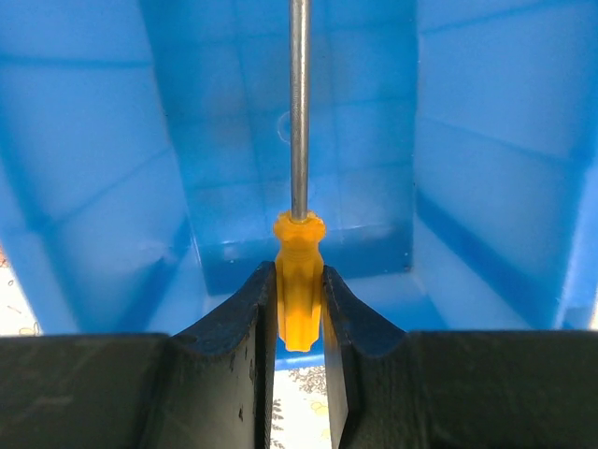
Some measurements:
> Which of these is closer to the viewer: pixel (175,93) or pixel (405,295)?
Pixel (175,93) is nearer.
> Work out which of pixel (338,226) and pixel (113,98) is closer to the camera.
Closer: pixel (113,98)
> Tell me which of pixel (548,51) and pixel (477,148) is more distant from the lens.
Pixel (477,148) lies farther out.
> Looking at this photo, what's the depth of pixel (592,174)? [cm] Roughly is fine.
Maybe 9 centimeters.
